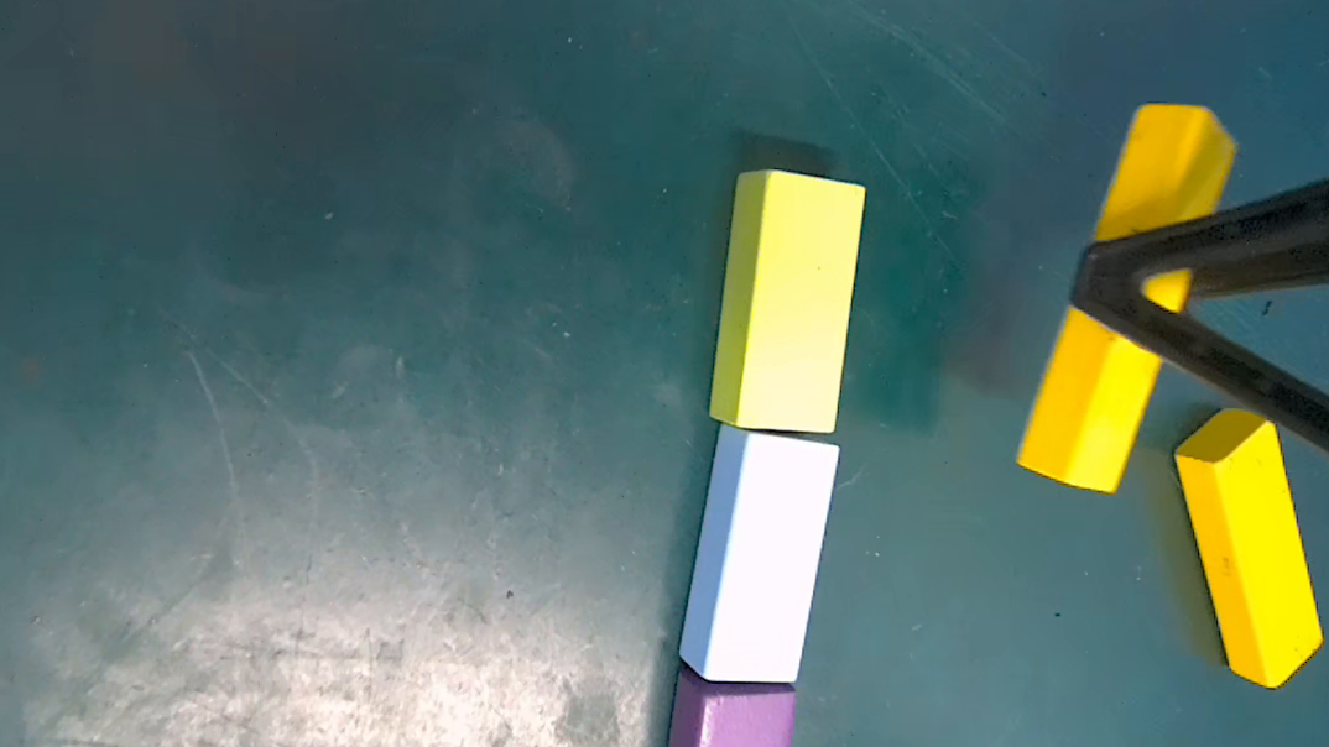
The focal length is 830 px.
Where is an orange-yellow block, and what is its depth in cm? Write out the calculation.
Pixel: (1229, 463)
Endpoints: (1203, 559), (1300, 538)
Apparent span = √((1300 − 1203)² + (559 − 538)²) = 99 px
Real span ≈ 3.4 cm
Depth = focal length × real span / apparent span = 830 × 3.4 / 99 = 28.5 cm
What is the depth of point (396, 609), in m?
0.192
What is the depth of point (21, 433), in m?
0.162
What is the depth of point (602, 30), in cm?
19.4
